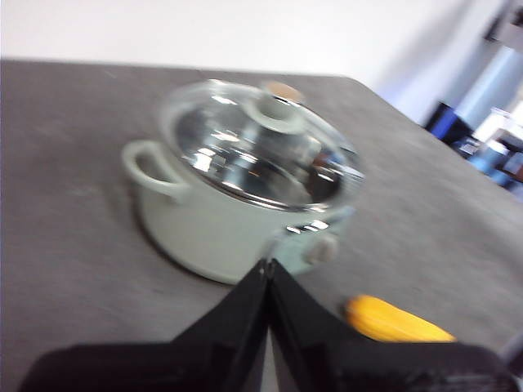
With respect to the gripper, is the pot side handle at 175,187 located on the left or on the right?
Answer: Left.
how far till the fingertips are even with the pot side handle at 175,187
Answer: Approx. 19.6 centimetres.
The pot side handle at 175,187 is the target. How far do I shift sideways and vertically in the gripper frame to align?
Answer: Left: 8.2 centimetres, down: 3.6 centimetres.
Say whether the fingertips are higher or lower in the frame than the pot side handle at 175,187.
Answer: Lower.
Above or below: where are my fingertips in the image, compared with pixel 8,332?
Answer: Above.
